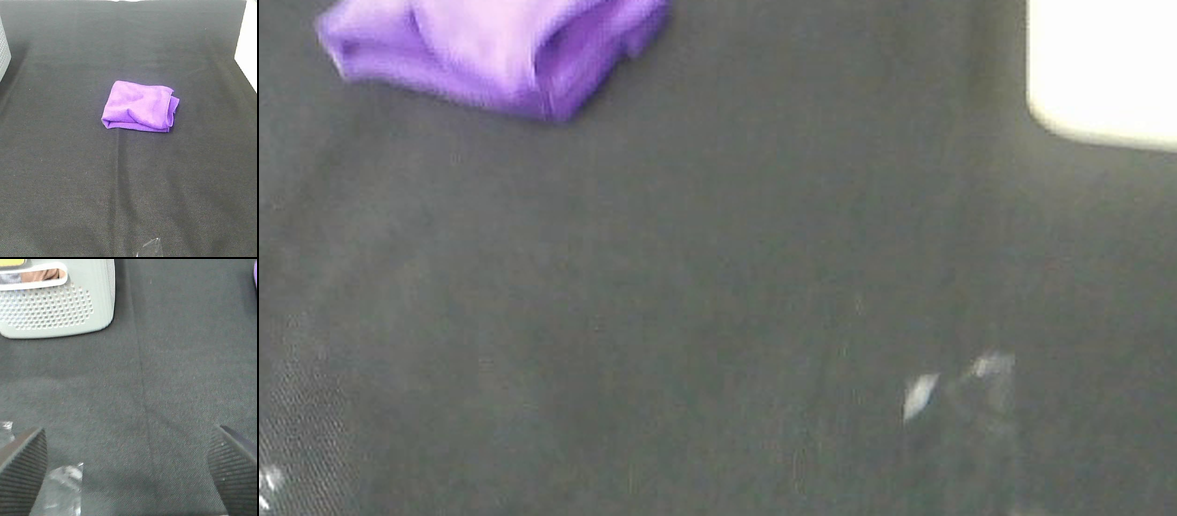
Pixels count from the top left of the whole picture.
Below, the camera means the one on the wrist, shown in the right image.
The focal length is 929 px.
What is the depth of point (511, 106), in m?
0.515
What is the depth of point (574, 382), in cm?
41.3
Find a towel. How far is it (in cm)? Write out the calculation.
Location: (504, 11)
Edge pixels: (317, 24), (662, 24)
Span in the image = 662 - 317 = 345 px
Physical span ≈ 19.5 cm
Depth = focal length · physical span / span in the image = 929 · 19.5 / 345 = 52.5 cm
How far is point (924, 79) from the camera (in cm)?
52.2
